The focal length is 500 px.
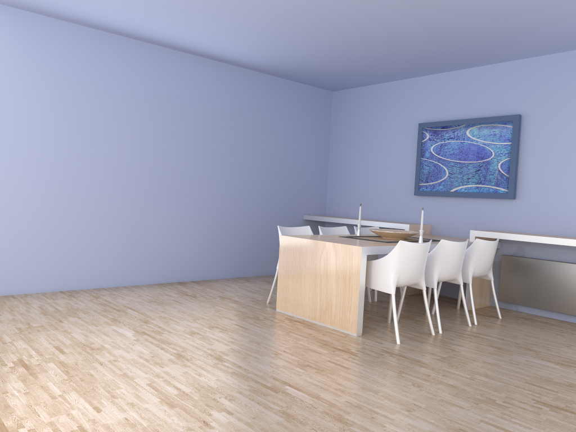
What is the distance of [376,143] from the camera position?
22.4 ft

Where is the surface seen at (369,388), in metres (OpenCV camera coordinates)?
(0.47, 1.00, 2.87)

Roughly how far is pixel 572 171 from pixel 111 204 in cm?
475

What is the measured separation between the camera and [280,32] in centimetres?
491

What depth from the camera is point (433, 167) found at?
6.07m

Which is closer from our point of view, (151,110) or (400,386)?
(400,386)

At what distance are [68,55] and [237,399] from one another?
3.97 metres

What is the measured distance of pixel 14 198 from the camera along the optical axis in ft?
15.6

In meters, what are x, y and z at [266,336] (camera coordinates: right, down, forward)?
(-0.16, 0.93, 3.83)

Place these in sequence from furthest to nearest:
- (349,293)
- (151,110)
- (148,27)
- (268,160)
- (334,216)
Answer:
1. (334,216)
2. (268,160)
3. (151,110)
4. (148,27)
5. (349,293)

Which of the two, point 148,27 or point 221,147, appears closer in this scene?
point 148,27

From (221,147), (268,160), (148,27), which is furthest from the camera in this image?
(268,160)

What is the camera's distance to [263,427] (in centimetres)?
232

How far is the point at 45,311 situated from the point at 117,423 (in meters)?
2.31

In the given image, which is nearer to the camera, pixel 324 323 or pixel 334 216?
pixel 324 323

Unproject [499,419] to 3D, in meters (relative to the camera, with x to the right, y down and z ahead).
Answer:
(1.08, 1.04, 2.55)

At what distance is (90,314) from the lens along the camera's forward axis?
4216 millimetres

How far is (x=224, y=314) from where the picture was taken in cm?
448

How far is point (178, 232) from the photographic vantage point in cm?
590

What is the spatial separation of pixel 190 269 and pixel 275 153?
6.39 feet

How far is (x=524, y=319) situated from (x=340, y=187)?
126 inches

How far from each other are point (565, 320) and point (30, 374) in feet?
15.6

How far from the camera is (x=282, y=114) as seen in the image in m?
6.84
